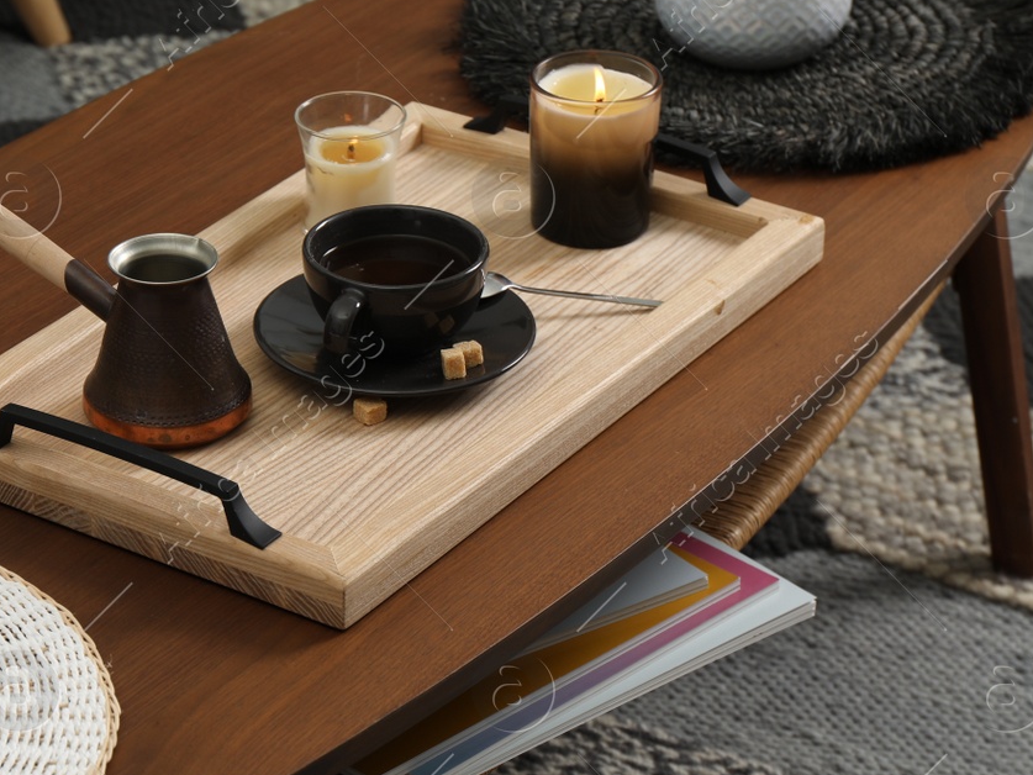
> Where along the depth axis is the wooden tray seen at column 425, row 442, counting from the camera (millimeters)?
Somewhere near 1524mm.
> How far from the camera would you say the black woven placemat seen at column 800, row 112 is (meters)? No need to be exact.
1.80m from the camera.
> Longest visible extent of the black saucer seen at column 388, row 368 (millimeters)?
Roughly 148mm.
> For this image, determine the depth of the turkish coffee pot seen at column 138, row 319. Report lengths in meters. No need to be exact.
Around 1.48m.
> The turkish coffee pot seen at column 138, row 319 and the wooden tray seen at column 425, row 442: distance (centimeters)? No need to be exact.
It's about 16cm.
